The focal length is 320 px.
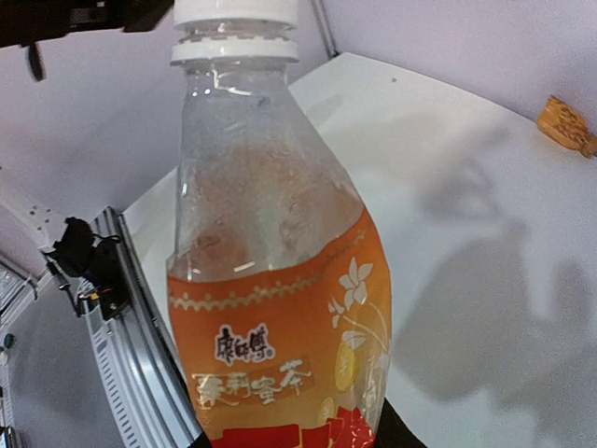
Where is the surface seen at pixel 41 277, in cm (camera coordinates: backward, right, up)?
(-61.5, -65.7, -13.9)

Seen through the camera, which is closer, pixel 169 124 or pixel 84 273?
pixel 84 273

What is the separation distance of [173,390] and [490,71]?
75.3 cm

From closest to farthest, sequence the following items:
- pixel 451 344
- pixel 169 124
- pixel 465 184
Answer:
pixel 451 344, pixel 465 184, pixel 169 124

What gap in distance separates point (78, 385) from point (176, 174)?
0.484m

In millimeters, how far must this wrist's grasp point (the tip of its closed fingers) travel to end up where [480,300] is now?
323

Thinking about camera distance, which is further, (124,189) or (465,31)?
(124,189)

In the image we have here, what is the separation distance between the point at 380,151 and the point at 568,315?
0.384 metres

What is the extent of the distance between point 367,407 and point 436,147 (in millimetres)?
504

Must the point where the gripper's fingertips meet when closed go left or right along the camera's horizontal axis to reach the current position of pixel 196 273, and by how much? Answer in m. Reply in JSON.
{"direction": "left", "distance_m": 0.019}

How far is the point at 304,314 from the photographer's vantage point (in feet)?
0.182

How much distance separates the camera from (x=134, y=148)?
65.4 centimetres

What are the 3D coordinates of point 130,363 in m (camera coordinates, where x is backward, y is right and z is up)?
(-0.418, -0.267, -0.221)

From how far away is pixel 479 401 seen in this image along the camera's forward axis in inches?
10.48

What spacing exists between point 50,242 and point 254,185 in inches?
20.45

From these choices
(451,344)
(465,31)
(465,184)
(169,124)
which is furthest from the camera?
(169,124)

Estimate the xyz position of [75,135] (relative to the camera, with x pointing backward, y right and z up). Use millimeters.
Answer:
(-547, -482, 186)

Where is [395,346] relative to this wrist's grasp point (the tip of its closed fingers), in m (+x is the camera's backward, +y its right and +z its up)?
(-0.241, 0.109, -0.089)

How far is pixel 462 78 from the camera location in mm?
549

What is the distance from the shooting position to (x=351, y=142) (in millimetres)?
553

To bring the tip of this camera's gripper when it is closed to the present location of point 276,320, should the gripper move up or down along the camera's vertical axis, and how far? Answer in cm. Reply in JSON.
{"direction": "up", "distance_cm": 3.6}

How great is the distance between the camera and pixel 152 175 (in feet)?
2.355

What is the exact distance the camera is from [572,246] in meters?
0.318

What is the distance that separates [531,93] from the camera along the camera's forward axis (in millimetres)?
434

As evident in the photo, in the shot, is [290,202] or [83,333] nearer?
[290,202]

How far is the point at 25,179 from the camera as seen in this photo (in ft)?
1.681

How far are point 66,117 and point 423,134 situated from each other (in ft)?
2.311
